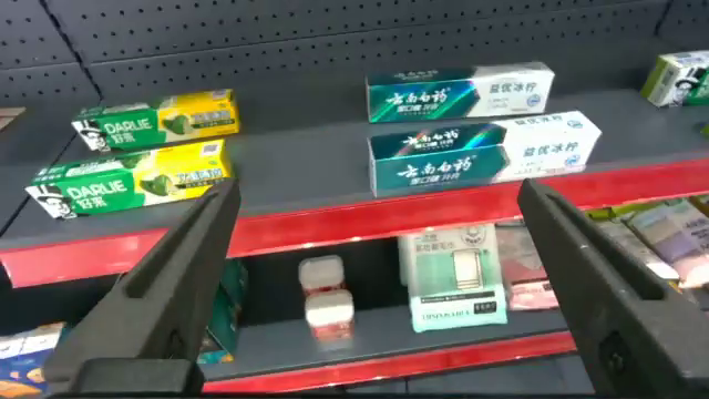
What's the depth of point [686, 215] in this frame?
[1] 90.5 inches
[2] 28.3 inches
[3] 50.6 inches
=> 2
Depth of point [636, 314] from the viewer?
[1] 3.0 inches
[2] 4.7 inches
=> 1
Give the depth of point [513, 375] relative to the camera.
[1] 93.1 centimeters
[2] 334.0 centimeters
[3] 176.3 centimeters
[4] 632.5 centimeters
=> 1
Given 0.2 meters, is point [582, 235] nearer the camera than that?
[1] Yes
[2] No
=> 1
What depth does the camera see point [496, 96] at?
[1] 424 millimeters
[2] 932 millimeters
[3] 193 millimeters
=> 1
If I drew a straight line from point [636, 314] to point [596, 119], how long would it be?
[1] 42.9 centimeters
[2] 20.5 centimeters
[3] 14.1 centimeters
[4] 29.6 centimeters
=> 1
